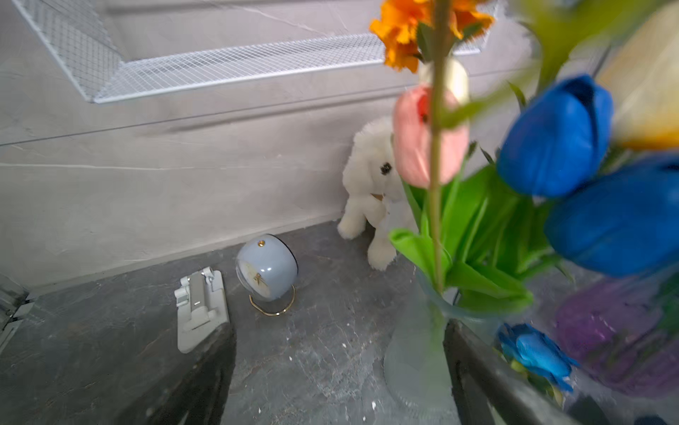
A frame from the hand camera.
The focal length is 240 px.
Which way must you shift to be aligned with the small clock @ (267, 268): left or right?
Left
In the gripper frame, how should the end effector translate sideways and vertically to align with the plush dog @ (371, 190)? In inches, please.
Right: 1.9 in, down: 2.2 in
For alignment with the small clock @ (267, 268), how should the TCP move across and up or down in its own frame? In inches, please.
Left: 3.8 in, down: 5.1 in
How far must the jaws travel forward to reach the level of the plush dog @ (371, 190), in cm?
26.0 cm
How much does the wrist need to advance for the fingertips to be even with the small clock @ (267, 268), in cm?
18.4 cm
